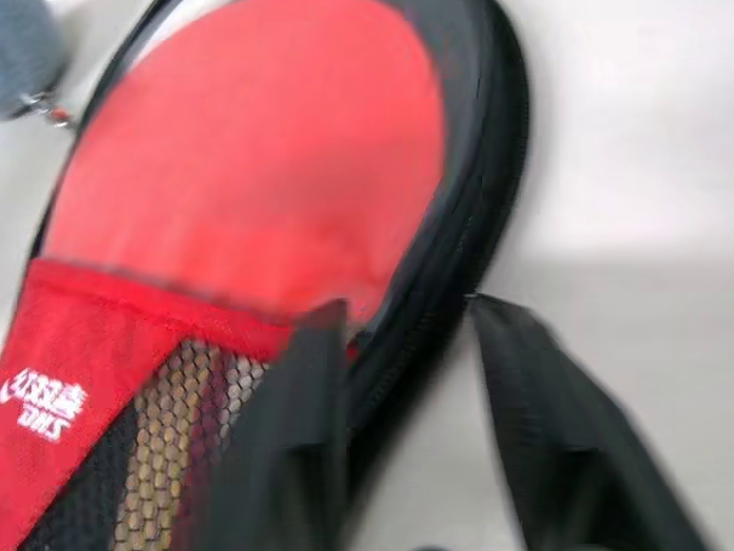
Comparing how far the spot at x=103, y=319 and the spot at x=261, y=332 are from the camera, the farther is the spot at x=103, y=319.
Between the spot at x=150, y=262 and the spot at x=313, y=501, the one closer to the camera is the spot at x=313, y=501.
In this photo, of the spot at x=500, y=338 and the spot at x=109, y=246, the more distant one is the spot at x=109, y=246.
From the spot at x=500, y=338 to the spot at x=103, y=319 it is 12.6 centimeters.
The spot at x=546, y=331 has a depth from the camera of 8.2 centimeters.
